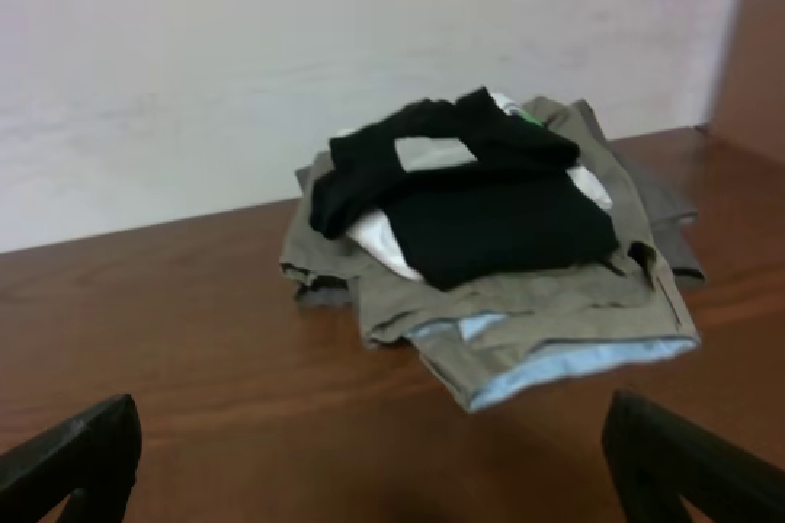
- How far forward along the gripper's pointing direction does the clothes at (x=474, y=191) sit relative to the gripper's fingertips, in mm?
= 260
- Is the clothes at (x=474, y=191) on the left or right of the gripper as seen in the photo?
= right
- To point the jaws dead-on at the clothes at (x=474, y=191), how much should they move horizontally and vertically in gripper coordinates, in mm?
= right by 75 / down by 25
